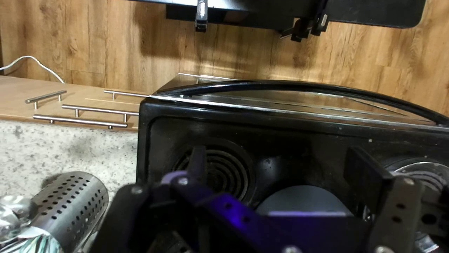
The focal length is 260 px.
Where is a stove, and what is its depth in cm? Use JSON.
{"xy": [276, 128], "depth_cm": 50.9}
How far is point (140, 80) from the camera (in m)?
1.405
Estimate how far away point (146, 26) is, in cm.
133.5
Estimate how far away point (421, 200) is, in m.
0.100
